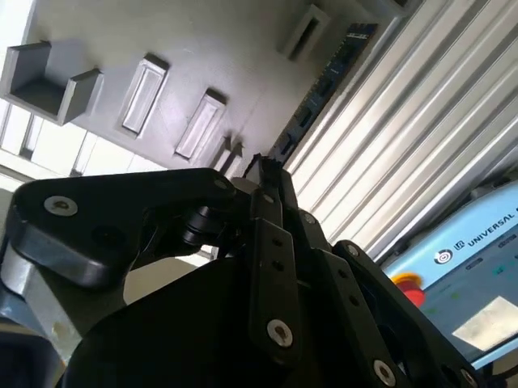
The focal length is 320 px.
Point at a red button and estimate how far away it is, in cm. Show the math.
Location: (410, 288)
Edge pixels: (403, 281), (423, 301)
Size in the image = sqrt((423 - 403)^2 + (301 - 281)^2) = 28 px
Physical size ≈ 2.6 cm
Depth = focal length * physical size / size in the image = 320 * 2.6 / 28 = 29.7 cm
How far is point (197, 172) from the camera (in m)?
0.111
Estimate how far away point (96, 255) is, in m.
0.065
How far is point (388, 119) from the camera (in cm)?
26.8
